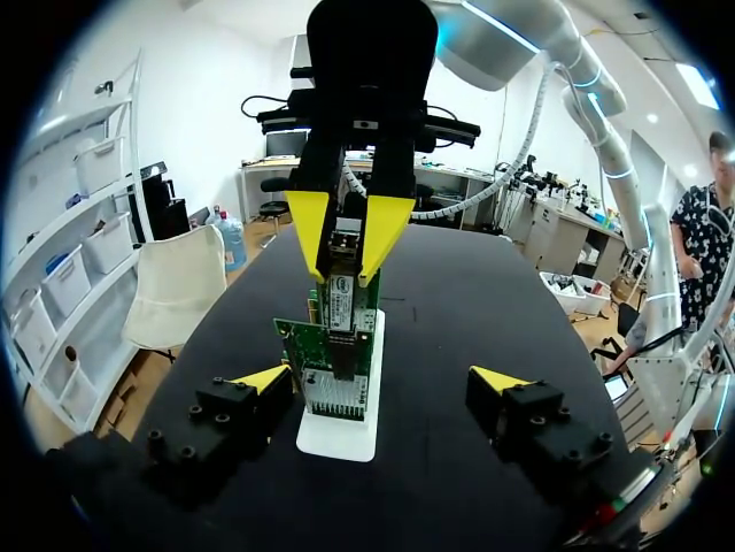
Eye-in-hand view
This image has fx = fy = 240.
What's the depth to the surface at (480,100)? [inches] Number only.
84.1
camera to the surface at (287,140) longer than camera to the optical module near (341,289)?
yes
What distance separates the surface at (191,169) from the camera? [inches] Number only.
61.0
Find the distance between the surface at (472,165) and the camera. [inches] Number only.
102.1
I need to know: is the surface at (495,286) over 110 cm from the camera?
no
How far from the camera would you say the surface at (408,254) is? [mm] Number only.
557
